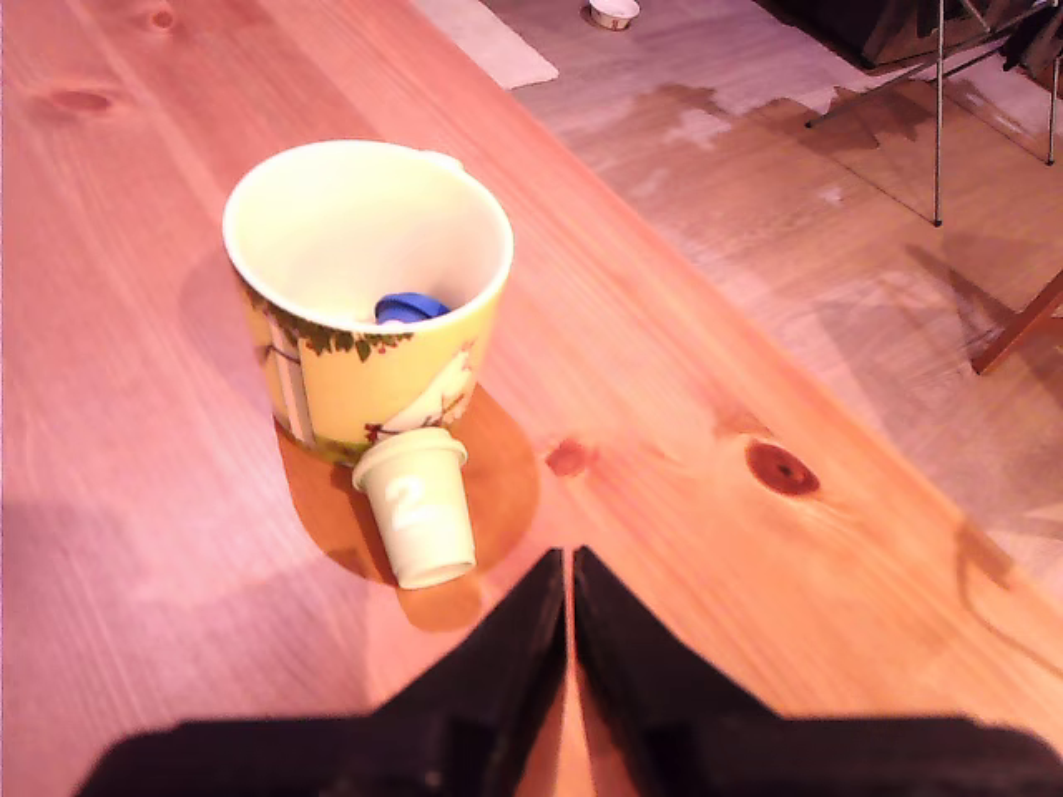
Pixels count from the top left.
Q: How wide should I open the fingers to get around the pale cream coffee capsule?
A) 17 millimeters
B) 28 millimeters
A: B
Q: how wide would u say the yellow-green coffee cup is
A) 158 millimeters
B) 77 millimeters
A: B
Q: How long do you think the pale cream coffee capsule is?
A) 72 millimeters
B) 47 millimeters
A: B
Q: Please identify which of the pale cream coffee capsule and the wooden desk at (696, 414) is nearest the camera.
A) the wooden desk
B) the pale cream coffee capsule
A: B
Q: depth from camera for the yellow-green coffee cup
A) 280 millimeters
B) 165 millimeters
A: A
